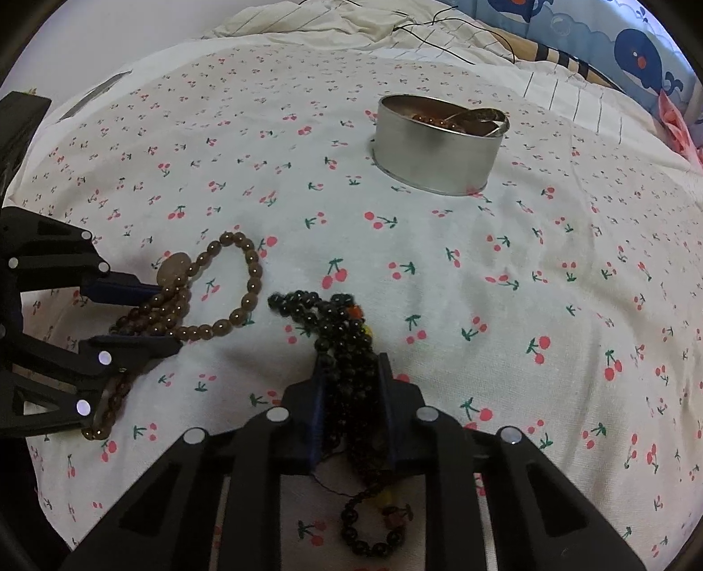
In this image, is the spot at pixel (x=370, y=246) over 26 cm away from the camera? True or false?
=> false
depth check: the spot at pixel (x=312, y=428) vs the spot at pixel (x=227, y=278), which is farther
=> the spot at pixel (x=227, y=278)
What's the distance to the spot at pixel (x=516, y=347) from the camera position, in centimetres?
=> 10.5 cm
Can you tell how far the spot at pixel (x=584, y=271) is from the camera, in centimetres?
=> 12.5 cm
Give me the depth of the spot at pixel (x=418, y=332). Answer in centimetres.
=> 11.8 cm
Judging from the image, how far is the spot at pixel (x=418, y=332) from the spot at pixel (x=312, y=428), in centimetres?
=> 6.5 cm
